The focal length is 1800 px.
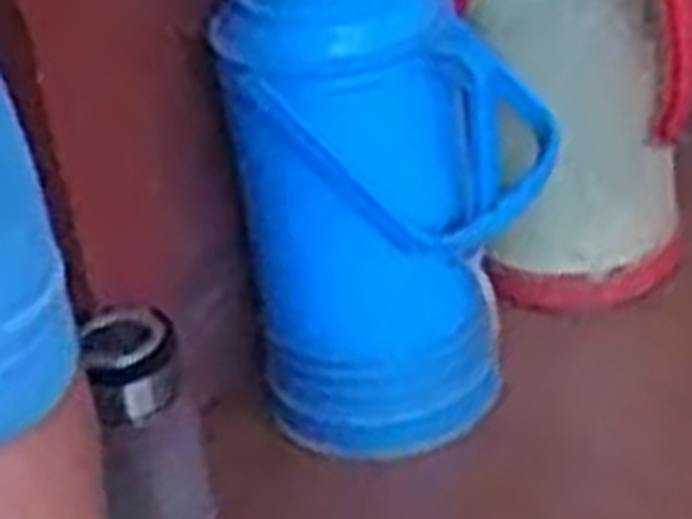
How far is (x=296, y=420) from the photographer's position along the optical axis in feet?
3.789

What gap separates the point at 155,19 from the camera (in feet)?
3.421

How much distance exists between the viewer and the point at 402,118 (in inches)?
41.35

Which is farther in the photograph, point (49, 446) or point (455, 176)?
point (455, 176)

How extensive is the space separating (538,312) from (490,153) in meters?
0.211

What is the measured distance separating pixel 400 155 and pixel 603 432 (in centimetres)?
26.4

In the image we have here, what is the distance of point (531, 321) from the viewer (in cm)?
125.9

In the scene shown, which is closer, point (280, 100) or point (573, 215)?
point (280, 100)

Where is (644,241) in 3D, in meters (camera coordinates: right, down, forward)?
(0.198, -0.012, 1.185)

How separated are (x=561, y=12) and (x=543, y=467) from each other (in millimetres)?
296

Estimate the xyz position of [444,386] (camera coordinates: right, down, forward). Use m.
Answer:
(0.060, 0.078, 1.108)

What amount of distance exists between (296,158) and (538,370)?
28.2 centimetres

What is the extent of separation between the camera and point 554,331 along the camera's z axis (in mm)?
1245

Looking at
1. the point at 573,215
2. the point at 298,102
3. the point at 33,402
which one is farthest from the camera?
the point at 573,215

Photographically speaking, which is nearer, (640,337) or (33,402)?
(33,402)

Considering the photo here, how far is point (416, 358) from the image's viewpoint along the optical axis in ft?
3.572

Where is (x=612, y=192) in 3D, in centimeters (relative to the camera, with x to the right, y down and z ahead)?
(17.6, -4.4, 118.0)

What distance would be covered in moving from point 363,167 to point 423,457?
227 millimetres

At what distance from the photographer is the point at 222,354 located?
1.129 meters

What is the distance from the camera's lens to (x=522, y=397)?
122.1 cm

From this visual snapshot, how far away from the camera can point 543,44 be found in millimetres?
1147

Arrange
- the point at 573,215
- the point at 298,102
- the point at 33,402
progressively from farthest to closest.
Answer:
the point at 573,215 > the point at 298,102 > the point at 33,402

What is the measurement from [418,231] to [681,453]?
0.842 ft
